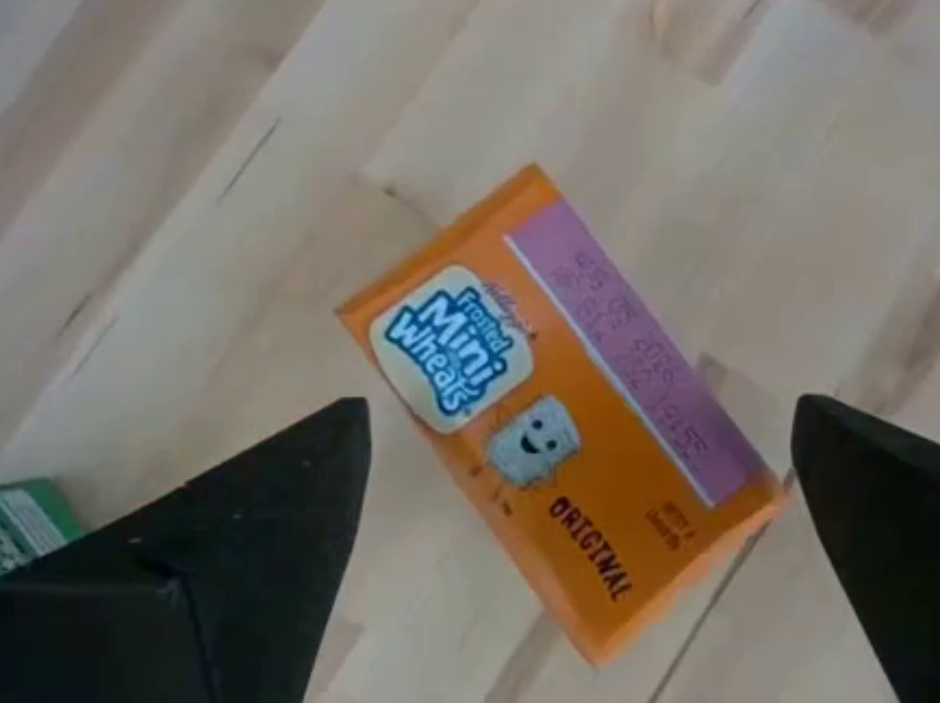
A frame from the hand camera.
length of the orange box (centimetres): 7
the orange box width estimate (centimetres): 4
